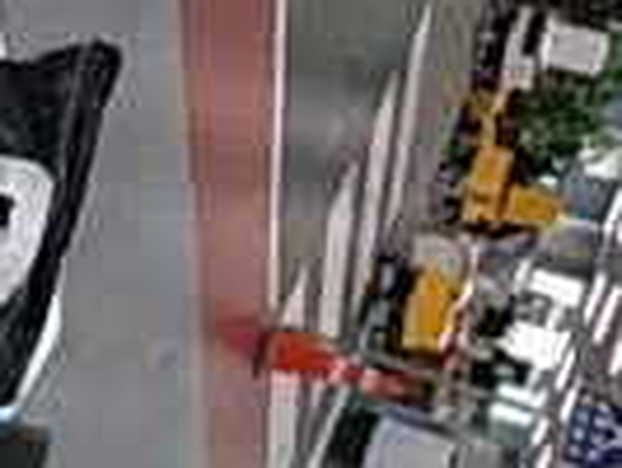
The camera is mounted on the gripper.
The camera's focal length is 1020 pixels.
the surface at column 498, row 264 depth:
10.33 m
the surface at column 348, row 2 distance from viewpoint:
4.99 m
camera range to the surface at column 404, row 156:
8.37 m
